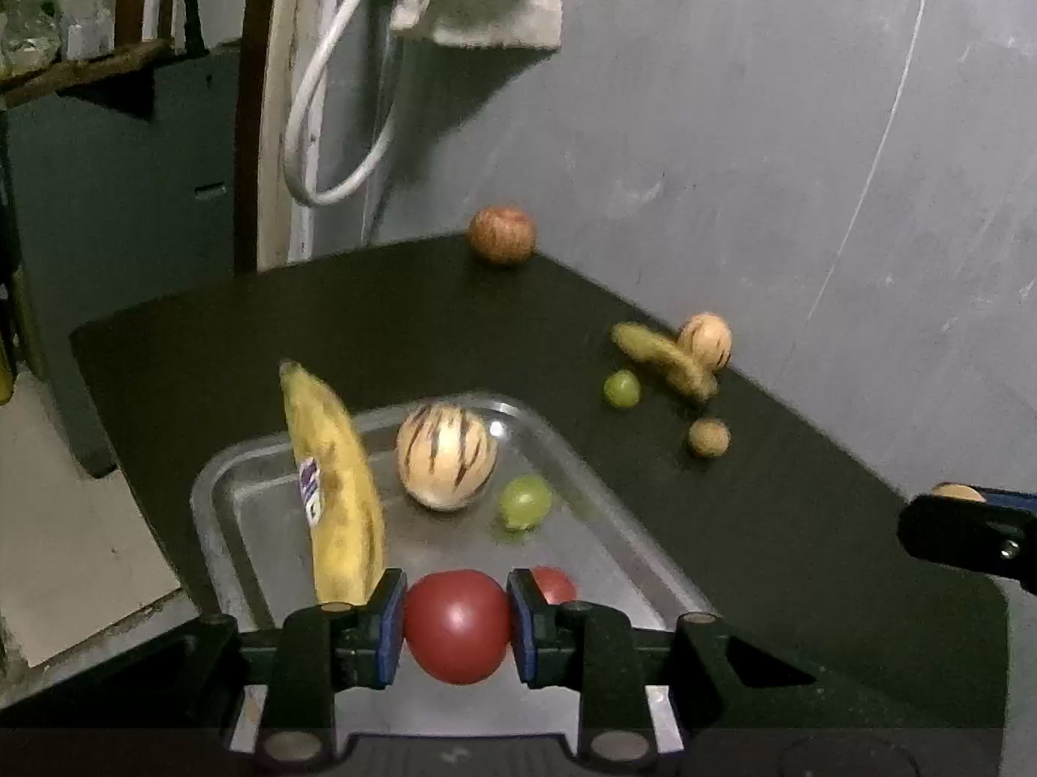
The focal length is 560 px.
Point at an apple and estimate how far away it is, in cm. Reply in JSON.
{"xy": [501, 234], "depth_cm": 50.7}
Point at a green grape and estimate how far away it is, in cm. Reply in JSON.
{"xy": [524, 501], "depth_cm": 28.2}
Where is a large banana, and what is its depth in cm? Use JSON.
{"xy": [339, 499], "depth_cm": 24.4}
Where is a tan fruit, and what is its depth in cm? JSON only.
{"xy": [709, 435], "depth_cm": 35.4}
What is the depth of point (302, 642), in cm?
9.3
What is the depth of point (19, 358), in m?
1.320
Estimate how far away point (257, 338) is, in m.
0.379
